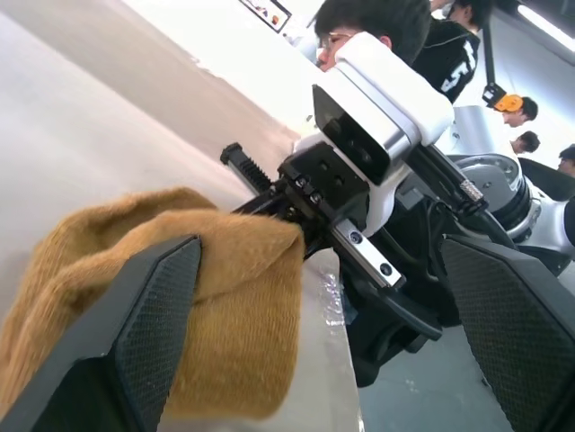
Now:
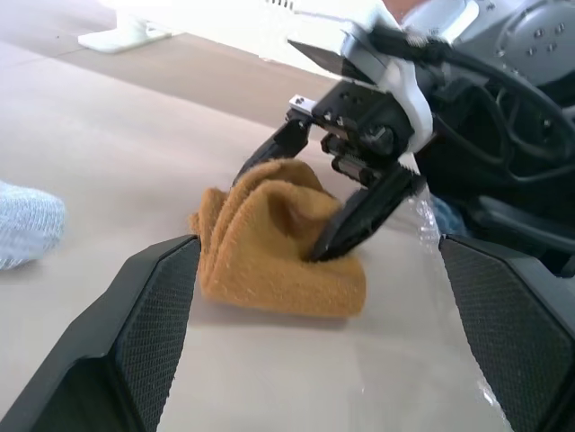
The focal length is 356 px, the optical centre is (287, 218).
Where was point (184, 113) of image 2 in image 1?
[82, 95]
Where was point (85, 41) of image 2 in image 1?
out of view
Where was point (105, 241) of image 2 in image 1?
out of view
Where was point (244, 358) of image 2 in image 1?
out of view
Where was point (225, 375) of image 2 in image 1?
out of view
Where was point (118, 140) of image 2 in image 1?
out of view
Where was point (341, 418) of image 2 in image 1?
out of view
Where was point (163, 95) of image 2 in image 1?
[60, 62]
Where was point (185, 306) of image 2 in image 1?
on the gripper
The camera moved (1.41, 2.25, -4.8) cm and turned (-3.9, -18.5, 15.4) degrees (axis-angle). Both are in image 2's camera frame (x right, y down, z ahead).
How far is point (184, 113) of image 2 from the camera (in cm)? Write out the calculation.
Match in image 1: (82, 95)
Lens distortion: small
With the camera's turn undone = (82, 95) rotated by (3.9, 18.5, -15.4) degrees = (187, 124)
Disparity in y = 124 - 113 = 11 px
Pixels from centre = 124 - 218 = -94 px
Depth = (focal length * move down - pixels from centre * move ahead) / disparity = (356 * 2.25 - (-94) * (-4.8)) / 11 = (801 - 451.2) / 11 = 349.8 / 11 = 31.8 cm
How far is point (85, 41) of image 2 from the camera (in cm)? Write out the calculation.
Match in image 1: out of view, so can't triangulate
Estimated depth ~ 39.6 cm
